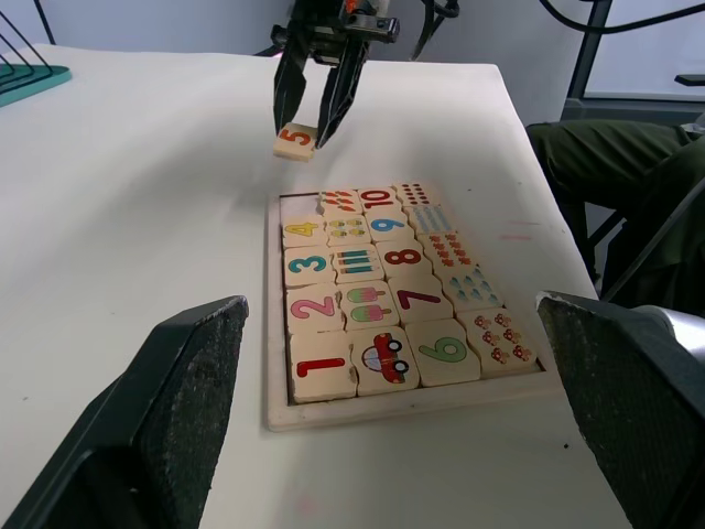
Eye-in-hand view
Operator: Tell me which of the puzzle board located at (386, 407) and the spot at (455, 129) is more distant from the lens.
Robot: The spot at (455, 129)
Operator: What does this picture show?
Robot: It shows a robotic gripper holding a tile near a wooden number puzzle on a white table, seen from between another gripper's jaws.
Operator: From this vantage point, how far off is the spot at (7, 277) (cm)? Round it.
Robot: About 24 centimetres
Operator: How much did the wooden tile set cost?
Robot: The photo doesn't show what the tile set cost, so I can't tell.
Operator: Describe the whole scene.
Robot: A shallow wooden tray filled with colourful picture and number tiles sits on a white table. Across the table, a black robotic gripper holds another tile above it, while the dark jaws of a nearer gripper frame the view. Someone's legs in dark green trousers can be seen on the right.
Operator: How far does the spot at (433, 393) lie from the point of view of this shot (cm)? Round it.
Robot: About 18 centimetres
